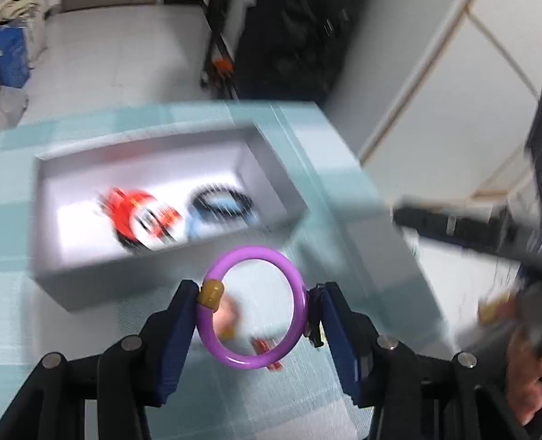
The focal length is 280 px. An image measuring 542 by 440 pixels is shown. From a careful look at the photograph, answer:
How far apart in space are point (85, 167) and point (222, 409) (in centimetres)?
20.1

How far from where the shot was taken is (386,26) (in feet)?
1.237

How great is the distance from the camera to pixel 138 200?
0.685 ft

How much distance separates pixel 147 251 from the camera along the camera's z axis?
142mm

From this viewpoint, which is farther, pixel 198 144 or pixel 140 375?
pixel 198 144

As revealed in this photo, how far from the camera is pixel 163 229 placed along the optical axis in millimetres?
203

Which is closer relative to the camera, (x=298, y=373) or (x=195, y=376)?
(x=195, y=376)

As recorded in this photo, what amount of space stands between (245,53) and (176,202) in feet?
1.493

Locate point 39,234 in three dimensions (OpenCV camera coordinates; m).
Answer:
(-0.139, 0.009, 0.127)

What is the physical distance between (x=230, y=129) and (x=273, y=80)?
0.336 metres

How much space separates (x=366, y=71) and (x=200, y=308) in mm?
507

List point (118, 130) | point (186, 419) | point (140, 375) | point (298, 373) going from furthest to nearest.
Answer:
1. point (118, 130)
2. point (298, 373)
3. point (186, 419)
4. point (140, 375)

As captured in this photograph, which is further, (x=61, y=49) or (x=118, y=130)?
(x=61, y=49)

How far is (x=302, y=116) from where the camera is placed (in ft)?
1.237

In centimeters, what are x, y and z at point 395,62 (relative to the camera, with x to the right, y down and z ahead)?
(21.2, -26.3, 38.5)

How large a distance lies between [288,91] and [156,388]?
21.00 inches

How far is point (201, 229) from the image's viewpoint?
0.735 feet

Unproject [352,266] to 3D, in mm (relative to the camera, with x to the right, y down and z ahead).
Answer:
(77, 44, 256)

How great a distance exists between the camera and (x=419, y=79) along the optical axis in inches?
14.67

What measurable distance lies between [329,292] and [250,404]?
0.389ft

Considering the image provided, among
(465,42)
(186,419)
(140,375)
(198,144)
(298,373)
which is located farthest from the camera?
(465,42)

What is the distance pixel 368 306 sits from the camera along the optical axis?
0.236m

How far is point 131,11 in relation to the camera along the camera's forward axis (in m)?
1.466
